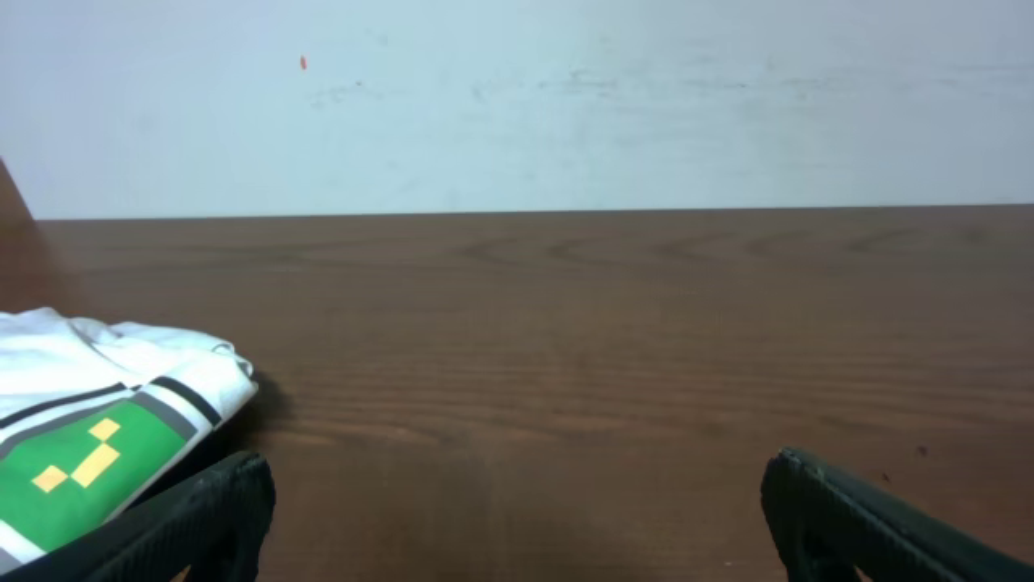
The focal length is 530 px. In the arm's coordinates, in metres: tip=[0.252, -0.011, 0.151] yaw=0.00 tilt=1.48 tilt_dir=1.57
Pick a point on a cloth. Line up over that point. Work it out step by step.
Cloth: pixel (120, 390)
Going straight down, the gripper lands: below the image
Error right in the image ≈ -0.196 m
Error up in the image ≈ 0.131 m
Image right, in the arm's axes = (cos(yaw), sin(yaw)) = (cos(0.00), sin(0.00)) = (1.000, 0.000)
Image up, in the arm's axes = (-sin(yaw), cos(yaw)) = (0.000, 1.000)
Move = error right × image right + error up × image up = -0.196 × (1.000, 0.000) + 0.131 × (0.000, 1.000) = (-0.196, 0.131) m
Target = tip + move = (0.252, -0.011) + (-0.196, 0.131) = (0.056, 0.120) m
Distance to move = √((-0.196)² + 0.131²) = 0.236 m
Lined up before the move (within 0.02 m)? 0.236 ≥ 0.02, so no
